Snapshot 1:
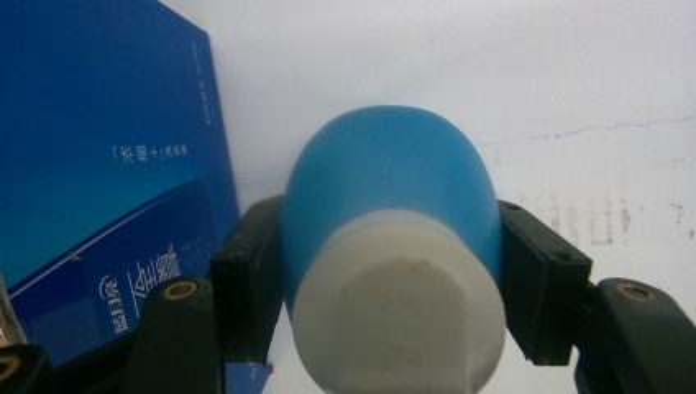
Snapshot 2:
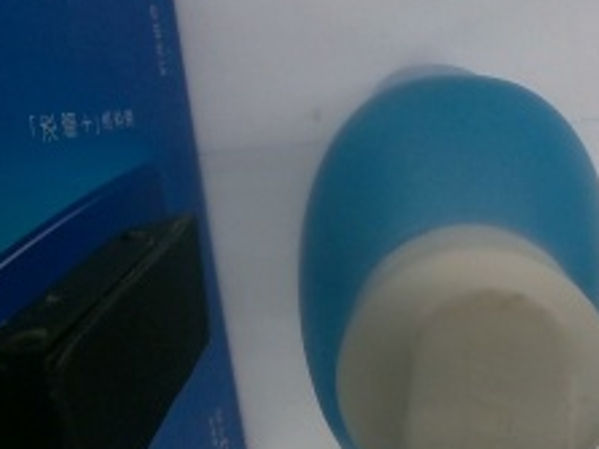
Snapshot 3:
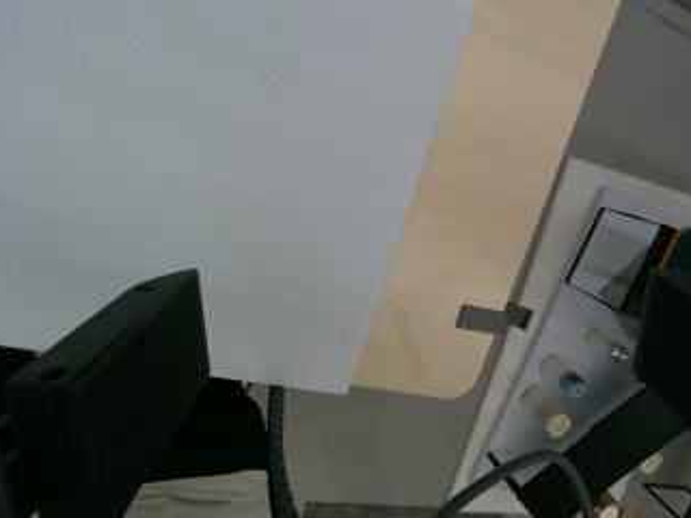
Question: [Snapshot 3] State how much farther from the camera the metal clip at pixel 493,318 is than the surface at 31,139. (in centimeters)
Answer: 11.7 centimetres

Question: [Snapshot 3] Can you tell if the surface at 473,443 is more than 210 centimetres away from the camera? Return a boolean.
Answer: false

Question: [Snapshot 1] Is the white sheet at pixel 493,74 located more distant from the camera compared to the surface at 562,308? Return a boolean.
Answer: true

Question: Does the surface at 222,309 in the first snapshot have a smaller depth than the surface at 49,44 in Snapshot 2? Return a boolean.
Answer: true

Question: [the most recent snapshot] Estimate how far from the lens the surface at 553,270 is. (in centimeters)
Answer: 128.3 centimetres

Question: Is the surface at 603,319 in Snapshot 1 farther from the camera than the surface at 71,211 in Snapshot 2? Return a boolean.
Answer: false

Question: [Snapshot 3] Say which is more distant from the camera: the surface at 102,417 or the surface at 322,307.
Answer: the surface at 322,307

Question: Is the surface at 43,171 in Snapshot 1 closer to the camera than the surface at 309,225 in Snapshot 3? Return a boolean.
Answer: true

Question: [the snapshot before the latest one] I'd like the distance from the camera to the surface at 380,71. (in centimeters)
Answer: 26.2 centimetres

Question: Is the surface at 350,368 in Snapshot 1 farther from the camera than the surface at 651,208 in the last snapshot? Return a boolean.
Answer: false

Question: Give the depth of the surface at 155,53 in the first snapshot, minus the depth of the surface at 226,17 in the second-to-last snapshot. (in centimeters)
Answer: -8.4 centimetres

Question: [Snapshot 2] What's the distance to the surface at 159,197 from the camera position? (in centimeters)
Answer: 23.8 centimetres

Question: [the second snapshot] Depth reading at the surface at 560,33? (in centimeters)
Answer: 24.5 centimetres

